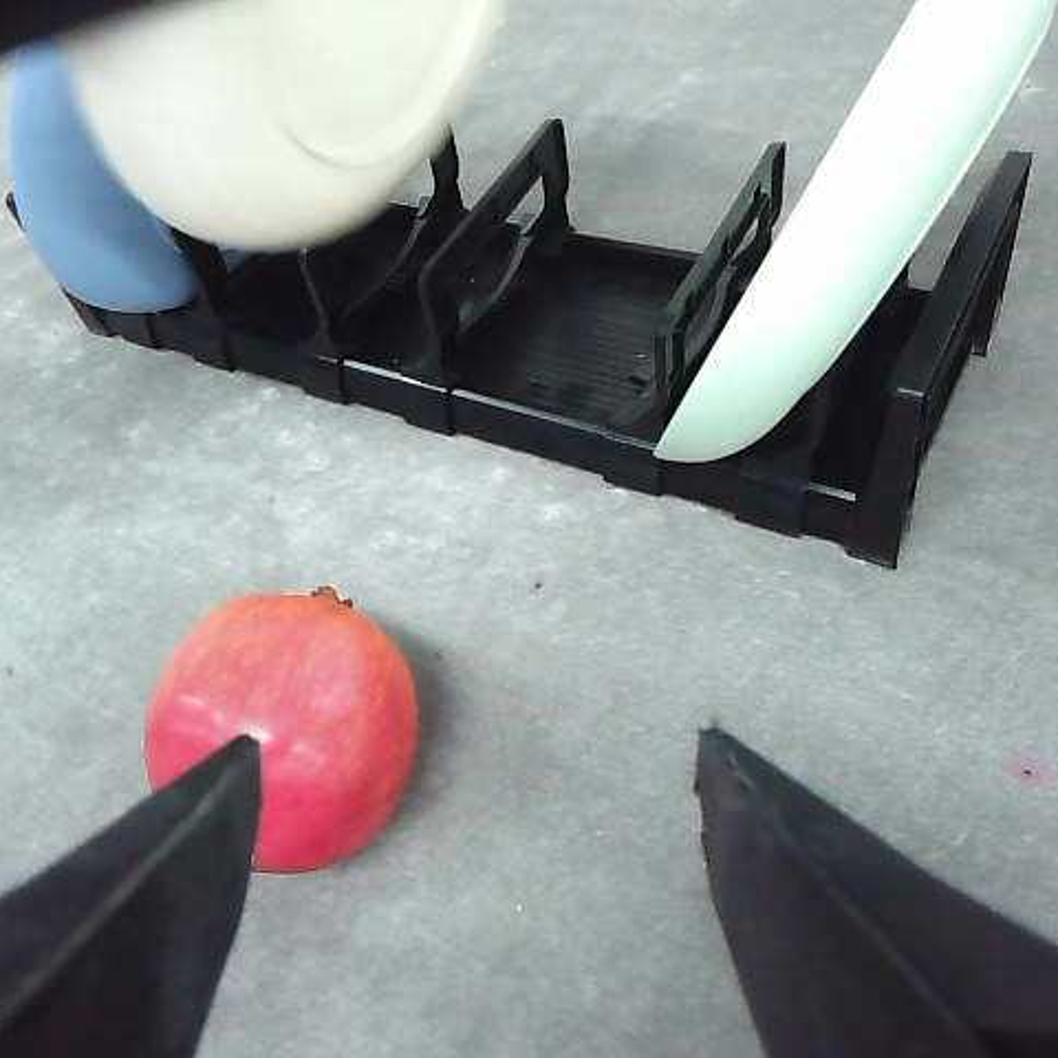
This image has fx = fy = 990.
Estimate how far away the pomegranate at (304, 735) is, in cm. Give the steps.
Physical span ≈ 7.7 cm
Edge pixels: (184, 640), (395, 807)
Span in pixels = √((395 - 184)² + (807 - 640)²) = 269 px
Distance from the camera = focal length · physical span / span in pixels = 990 · 7.7 / 269 = 28.3 cm
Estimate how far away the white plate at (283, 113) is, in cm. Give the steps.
Physical span ≈ 10.2 cm
Edge pixels: (89, 125), (448, 125)
Span in pixels = 448 - 89 = 359 px
Distance from the camera = focal length · physical span / span in pixels = 990 · 10.2 / 359 = 28.1 cm
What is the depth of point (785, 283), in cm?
22.8
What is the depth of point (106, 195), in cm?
37.9
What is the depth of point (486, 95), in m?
0.57
